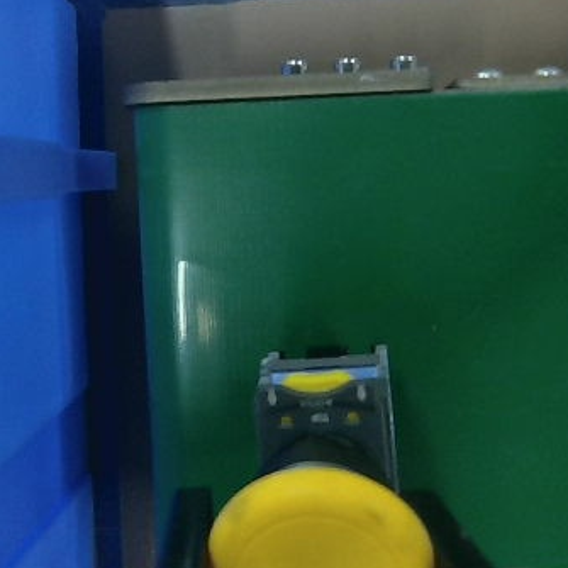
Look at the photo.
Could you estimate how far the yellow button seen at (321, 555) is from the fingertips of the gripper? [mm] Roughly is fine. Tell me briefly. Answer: 34 millimetres in a straight line.
